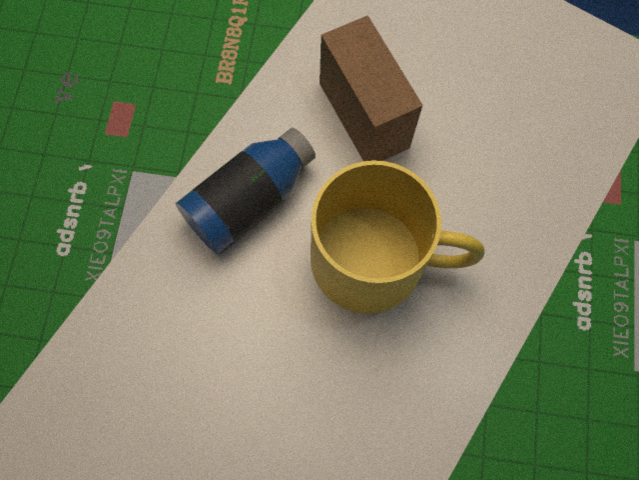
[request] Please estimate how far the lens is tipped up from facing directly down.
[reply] 19 deg
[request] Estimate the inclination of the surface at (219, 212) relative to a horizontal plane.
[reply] 23 deg
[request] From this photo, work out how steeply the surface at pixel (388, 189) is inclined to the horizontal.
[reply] 90 deg
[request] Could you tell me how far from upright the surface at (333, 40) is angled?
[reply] 90 deg
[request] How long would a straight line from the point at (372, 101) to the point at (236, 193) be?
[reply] 11.9 cm
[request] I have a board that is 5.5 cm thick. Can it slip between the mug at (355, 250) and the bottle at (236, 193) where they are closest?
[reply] nope
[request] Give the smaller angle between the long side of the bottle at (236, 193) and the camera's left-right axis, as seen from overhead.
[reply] 42 deg
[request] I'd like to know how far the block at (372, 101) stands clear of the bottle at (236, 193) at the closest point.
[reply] 3.8 cm
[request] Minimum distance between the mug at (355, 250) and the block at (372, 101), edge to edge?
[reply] 3.3 cm
